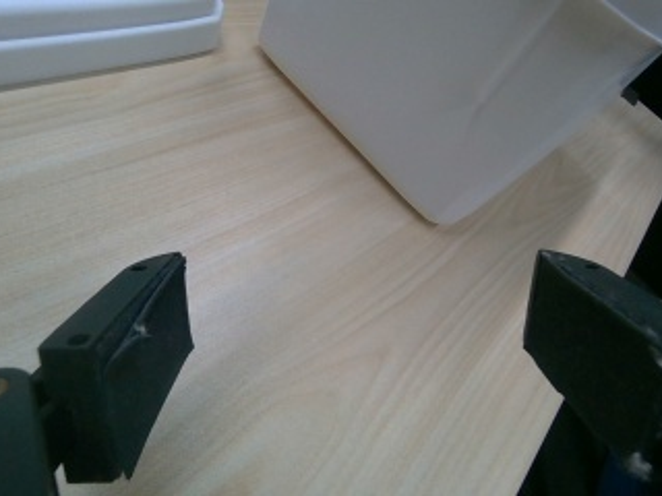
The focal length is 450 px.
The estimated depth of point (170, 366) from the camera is 0.09 m.
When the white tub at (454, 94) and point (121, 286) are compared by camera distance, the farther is the white tub at (454, 94).
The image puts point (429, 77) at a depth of 0.21 m.
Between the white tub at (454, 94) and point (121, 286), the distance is 0.17 m.
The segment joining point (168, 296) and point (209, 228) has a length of 0.10 m.
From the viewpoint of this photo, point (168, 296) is 0.09 m away.
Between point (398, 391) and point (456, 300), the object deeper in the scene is point (456, 300).
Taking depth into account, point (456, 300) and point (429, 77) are 0.11 m apart.
